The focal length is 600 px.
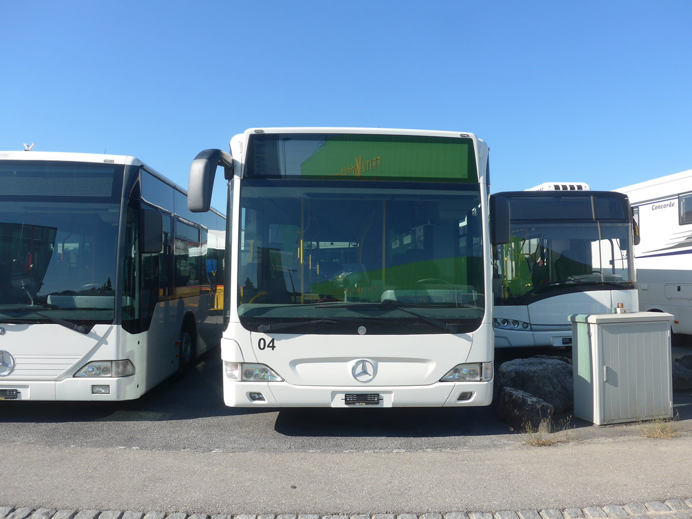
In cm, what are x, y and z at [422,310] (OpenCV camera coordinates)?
(77, 51, 598)

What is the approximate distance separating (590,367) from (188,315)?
5978mm

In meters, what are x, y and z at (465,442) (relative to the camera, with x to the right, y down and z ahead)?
(1.24, 1.90, 6.21)

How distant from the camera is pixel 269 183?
6176mm

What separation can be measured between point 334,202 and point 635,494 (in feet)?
12.2

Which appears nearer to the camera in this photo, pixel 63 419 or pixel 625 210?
pixel 63 419

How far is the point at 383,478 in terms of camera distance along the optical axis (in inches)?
194

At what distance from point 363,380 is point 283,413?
6.34ft

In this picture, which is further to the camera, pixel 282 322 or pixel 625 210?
pixel 625 210

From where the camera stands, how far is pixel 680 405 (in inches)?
305

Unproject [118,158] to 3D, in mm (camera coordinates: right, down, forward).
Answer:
(-2654, -1174, 6945)

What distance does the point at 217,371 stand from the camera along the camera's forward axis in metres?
10.7

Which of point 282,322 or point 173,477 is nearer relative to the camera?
point 173,477

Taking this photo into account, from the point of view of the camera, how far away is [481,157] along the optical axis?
6.41 metres

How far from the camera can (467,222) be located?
20.6 ft

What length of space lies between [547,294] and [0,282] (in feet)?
26.6

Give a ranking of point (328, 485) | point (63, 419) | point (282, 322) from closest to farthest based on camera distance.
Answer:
point (328, 485), point (282, 322), point (63, 419)

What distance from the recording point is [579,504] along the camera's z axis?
4.35 meters

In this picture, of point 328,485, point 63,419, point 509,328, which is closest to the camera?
point 328,485

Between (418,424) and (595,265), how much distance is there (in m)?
5.05

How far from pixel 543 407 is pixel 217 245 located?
7.57 meters

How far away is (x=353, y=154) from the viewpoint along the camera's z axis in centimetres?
629

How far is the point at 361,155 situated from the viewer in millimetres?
6305
